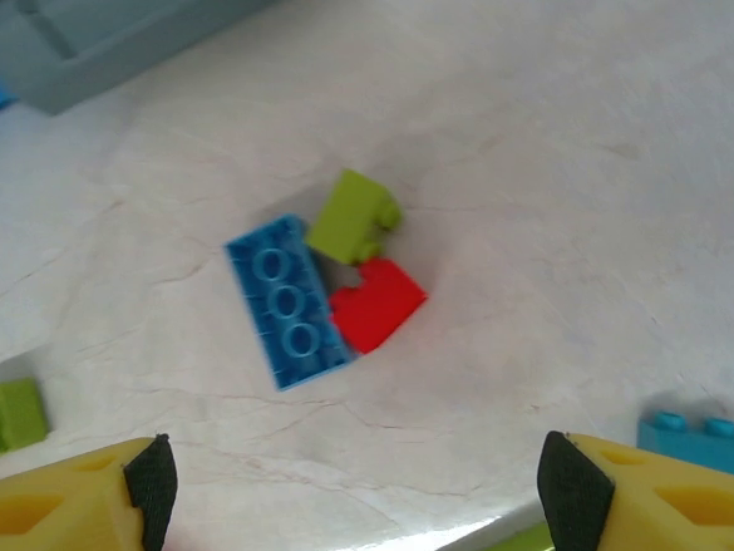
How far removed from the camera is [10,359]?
24.1cm

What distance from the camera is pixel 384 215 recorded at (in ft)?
0.610

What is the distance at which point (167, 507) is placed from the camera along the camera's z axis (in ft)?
0.292

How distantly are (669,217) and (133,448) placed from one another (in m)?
0.194

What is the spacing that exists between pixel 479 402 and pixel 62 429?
0.199 metres

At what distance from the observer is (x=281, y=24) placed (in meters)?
0.221

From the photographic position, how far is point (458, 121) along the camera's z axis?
205 mm

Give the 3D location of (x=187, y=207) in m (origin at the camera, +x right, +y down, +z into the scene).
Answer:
(-0.084, -0.032, 0.226)

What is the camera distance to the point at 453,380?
200 millimetres

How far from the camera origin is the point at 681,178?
188 mm

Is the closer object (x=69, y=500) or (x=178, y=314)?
(x=69, y=500)

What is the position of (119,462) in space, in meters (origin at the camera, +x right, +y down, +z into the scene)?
(-0.039, 0.030, 0.076)

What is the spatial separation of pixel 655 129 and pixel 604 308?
7.1cm

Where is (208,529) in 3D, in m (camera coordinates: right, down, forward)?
(-0.071, 0.114, 0.217)

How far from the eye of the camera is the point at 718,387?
0.183 m

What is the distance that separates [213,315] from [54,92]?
11.3 cm

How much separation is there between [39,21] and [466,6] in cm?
16.6

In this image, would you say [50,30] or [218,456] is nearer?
[50,30]

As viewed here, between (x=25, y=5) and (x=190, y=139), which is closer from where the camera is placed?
(x=25, y=5)

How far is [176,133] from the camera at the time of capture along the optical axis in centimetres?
22.9

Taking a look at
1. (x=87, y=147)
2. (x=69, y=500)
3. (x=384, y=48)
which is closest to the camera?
(x=69, y=500)

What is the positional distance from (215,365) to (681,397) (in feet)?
0.617

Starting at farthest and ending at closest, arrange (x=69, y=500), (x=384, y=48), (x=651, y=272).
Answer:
(x=384, y=48) > (x=651, y=272) > (x=69, y=500)
